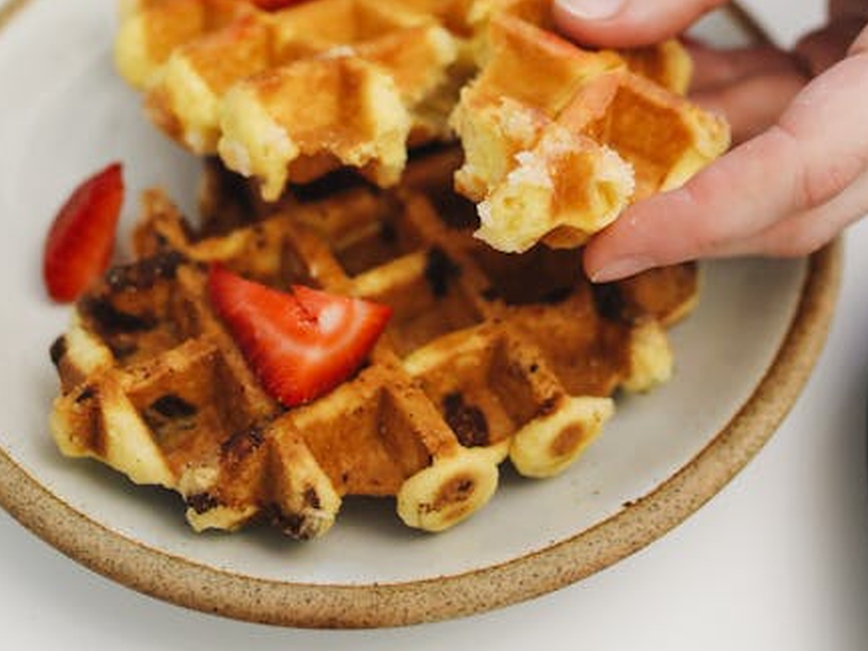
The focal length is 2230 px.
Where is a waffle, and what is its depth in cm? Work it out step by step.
Pixel: (408, 390)
Endpoints: (59, 372), (668, 342)
Span in the image = sqrt((668 - 59)^2 + (372 - 342)^2) = 610 px
Physical span ≈ 11.8 cm
Distance = focal length * physical span / span in the image = 2230 * 11.8 / 610 = 43.1 cm
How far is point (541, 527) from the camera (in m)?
0.41
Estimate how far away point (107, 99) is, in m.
0.50
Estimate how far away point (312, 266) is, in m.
0.45
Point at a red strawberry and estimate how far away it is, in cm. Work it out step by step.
Pixel: (296, 332)
Endpoints: (211, 300), (364, 356)
Span in the image = sqrt((364 - 211)^2 + (356 - 300)^2) = 163 px
Physical span ≈ 3.1 cm
Distance = focal length * physical span / span in the image = 2230 * 3.1 / 163 = 42.4 cm
